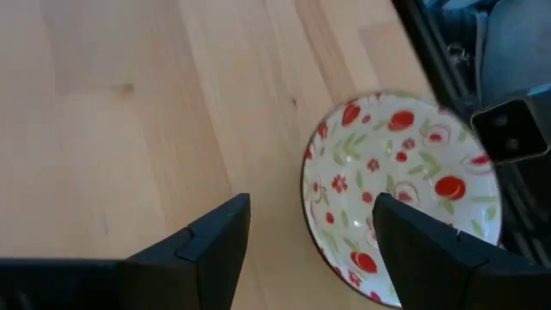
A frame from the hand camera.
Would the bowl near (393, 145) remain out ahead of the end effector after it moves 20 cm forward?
no
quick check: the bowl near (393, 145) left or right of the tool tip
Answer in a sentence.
The lateral correction needed for the bowl near (393, 145) is to the right.
